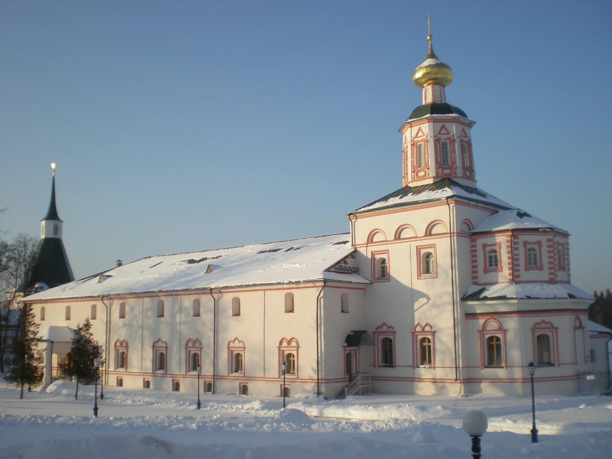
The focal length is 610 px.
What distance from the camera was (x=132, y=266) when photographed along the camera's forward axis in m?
49.2

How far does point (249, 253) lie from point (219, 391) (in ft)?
34.0

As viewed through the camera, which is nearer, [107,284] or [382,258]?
[382,258]

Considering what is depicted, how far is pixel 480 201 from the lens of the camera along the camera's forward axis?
3197 cm

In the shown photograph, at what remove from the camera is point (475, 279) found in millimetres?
30641

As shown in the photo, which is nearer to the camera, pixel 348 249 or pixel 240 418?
pixel 240 418

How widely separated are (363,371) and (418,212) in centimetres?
875

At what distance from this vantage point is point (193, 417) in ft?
71.8

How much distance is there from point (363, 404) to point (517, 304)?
337 inches

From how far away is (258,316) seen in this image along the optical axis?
33.4 metres

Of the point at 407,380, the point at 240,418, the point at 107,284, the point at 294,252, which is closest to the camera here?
the point at 240,418

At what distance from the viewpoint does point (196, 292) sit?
119 feet

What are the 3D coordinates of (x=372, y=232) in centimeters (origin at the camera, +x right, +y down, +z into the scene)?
(363, 14, 3341)

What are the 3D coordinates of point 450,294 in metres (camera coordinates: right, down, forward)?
(7.09, 3.20, 30.16)

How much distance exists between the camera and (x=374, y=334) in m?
32.7

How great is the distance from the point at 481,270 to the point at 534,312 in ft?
10.6

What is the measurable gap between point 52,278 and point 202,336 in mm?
34795

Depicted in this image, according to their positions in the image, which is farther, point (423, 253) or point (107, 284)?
point (107, 284)

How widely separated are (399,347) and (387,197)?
325 inches

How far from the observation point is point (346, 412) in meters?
25.1

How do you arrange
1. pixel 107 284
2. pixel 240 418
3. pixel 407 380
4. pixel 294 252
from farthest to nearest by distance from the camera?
pixel 107 284
pixel 294 252
pixel 407 380
pixel 240 418

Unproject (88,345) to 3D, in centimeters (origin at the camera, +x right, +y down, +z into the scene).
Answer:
(-1179, 631, 3334)

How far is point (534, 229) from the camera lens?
29.9 meters
